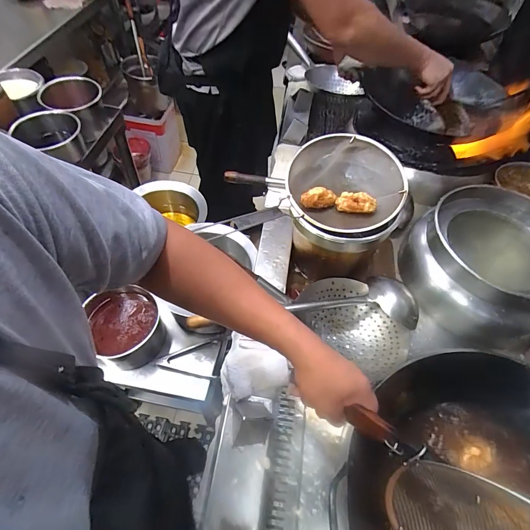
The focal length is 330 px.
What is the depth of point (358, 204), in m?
0.639
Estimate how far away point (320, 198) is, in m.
0.640
